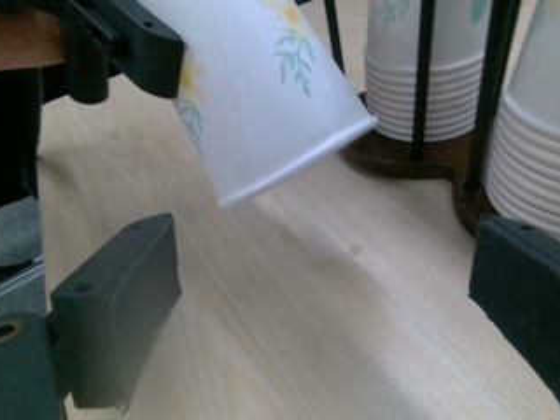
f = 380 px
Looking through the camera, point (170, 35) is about 4.6 inches away.
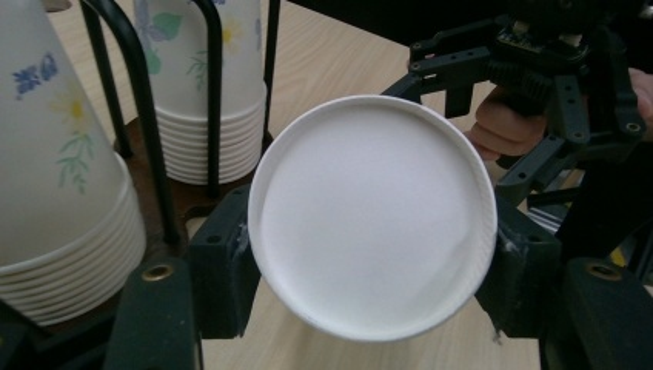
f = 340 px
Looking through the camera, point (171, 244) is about 7.1 inches away.
